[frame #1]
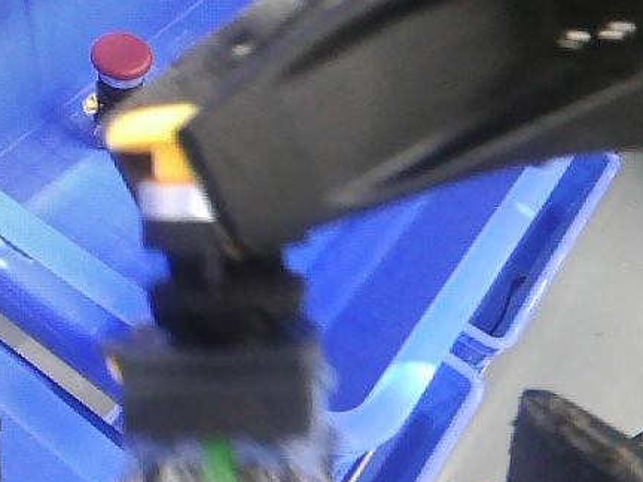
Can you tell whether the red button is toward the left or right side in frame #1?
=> Left.
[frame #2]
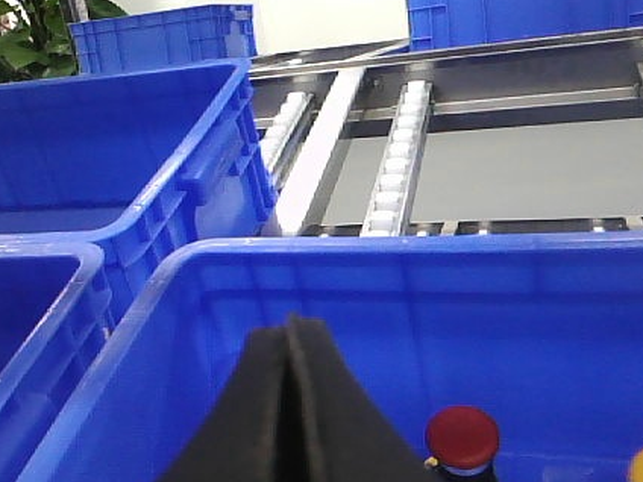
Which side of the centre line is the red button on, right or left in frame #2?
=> Right.
